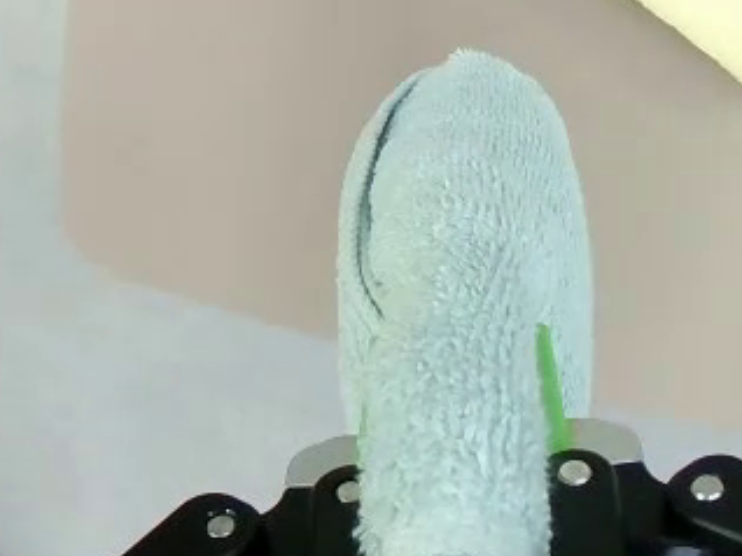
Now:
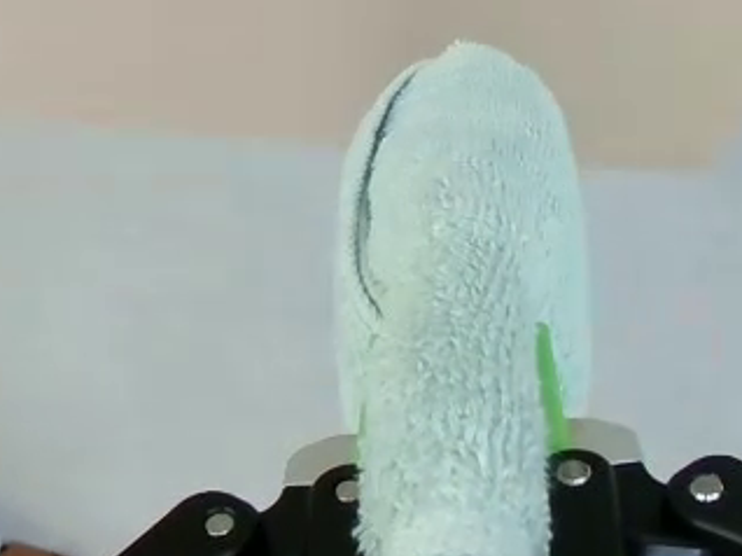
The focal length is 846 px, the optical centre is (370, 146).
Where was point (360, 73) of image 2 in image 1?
hidden
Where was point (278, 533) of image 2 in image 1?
on the gripper
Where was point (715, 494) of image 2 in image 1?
on the gripper
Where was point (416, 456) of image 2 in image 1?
on the gripper
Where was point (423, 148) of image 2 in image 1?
moved
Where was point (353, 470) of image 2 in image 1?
on the gripper
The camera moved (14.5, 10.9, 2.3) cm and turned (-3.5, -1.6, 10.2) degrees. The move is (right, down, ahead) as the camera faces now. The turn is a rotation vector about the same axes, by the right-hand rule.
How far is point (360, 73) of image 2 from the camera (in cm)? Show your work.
Same point in image 1: hidden, so can't triangulate
Depth by eye ≈ 53.5 cm
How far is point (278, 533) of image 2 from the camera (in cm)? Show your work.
Same point in image 1: it moves with the camera, so can't triangulate
Depth by eye ≈ 10.2 cm
